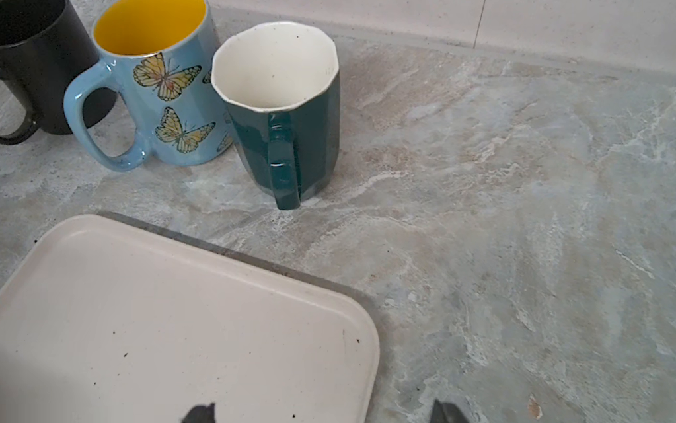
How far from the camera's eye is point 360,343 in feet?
0.982

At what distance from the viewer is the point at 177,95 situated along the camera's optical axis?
0.319 meters

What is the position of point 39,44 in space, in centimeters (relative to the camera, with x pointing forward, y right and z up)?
(34.1, -24.2, 12.7)

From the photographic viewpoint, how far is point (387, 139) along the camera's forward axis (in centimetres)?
39.4

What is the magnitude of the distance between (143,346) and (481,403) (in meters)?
0.221

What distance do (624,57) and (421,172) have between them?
25.8 cm

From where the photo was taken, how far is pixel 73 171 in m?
0.389

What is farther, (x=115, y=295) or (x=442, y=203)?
(x=442, y=203)

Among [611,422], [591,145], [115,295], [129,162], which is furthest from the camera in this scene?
[591,145]

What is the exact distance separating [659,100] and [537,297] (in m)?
0.232

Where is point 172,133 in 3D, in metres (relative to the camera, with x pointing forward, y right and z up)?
(0.347, -0.134, 0.059)

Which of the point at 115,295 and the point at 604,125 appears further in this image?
the point at 604,125

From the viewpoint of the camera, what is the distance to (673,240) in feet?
1.099

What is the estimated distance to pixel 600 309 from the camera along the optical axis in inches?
12.19

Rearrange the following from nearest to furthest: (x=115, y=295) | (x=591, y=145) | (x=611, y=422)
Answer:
(x=611, y=422) < (x=115, y=295) < (x=591, y=145)

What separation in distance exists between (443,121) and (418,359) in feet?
0.656

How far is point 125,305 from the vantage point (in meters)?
0.318

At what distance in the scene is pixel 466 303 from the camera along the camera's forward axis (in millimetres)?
314

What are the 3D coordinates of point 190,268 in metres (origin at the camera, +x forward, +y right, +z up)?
(0.332, -0.111, -0.039)

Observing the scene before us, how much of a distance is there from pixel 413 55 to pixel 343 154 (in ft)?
0.469

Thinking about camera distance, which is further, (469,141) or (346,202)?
(469,141)

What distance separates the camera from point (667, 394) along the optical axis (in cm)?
28.3
